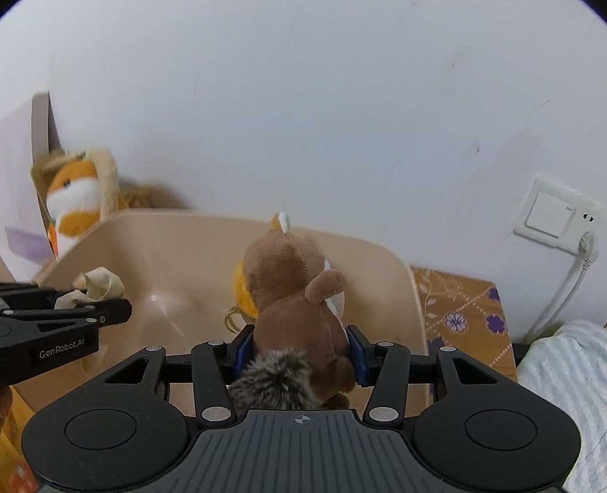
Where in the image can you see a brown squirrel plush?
[300,296]

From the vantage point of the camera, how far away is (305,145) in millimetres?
304

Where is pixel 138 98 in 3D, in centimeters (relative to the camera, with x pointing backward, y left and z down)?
(-29.4, 22.8, -23.5)

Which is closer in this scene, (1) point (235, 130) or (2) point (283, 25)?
(2) point (283, 25)

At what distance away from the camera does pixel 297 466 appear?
0.140 ft

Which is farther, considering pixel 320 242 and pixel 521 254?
pixel 521 254

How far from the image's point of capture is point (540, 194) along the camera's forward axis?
0.822 feet

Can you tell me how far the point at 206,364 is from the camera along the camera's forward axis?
0.082 metres

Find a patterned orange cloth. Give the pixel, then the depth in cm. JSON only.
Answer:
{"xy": [463, 307], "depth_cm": 31.8}

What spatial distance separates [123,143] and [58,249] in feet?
0.654

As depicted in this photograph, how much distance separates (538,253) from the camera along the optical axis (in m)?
0.302

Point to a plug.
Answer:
[588, 245]

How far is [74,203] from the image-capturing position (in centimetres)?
24.1

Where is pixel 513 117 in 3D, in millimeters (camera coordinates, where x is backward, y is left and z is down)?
(-211, -229, -162)

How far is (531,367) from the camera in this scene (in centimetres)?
25.7

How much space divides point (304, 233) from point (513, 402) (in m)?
0.192

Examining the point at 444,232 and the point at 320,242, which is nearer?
the point at 320,242

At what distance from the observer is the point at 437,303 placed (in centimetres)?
32.3

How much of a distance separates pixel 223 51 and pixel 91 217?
0.239 m

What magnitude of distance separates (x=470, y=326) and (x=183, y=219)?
0.339 m
